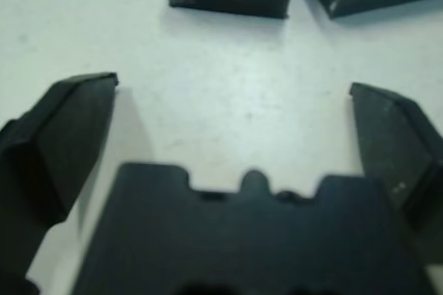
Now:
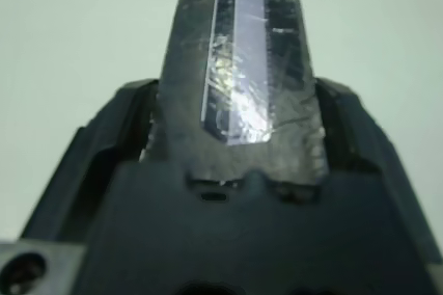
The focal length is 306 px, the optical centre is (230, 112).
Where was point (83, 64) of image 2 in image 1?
out of view
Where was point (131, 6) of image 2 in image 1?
out of view
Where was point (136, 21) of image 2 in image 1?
out of view
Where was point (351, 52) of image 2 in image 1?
out of view
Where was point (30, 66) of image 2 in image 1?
out of view
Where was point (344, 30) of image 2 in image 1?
out of view
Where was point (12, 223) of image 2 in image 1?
out of view
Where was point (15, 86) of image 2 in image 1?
out of view
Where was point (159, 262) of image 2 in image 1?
on the gripper
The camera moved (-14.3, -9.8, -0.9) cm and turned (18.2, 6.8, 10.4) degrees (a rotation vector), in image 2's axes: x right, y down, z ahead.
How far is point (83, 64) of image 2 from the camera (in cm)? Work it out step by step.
Same point in image 1: out of view, so can't triangulate
Depth ≈ 28.8 cm
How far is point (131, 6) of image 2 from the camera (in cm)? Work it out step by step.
Same point in image 1: out of view, so can't triangulate
Depth ≈ 37.4 cm
